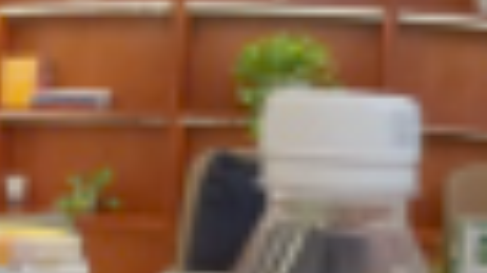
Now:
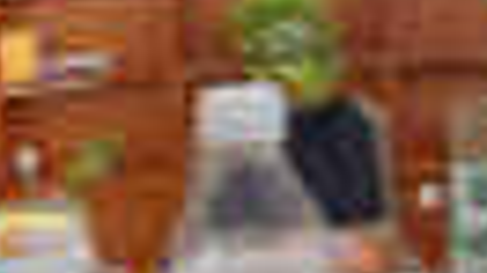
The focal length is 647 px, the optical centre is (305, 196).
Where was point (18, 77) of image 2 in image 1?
[17, 102]
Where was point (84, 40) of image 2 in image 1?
[87, 73]
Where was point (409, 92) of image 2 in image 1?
hidden
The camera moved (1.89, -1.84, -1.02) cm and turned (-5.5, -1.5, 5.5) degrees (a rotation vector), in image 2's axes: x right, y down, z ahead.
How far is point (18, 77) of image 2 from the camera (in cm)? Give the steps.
Match in image 1: (17, 102)
Lens distortion: too large to triangulate
Depth: about 237.4 cm
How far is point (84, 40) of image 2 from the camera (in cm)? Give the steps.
Match in image 1: (87, 73)
Lens distortion: too large to triangulate
Depth: about 247.8 cm
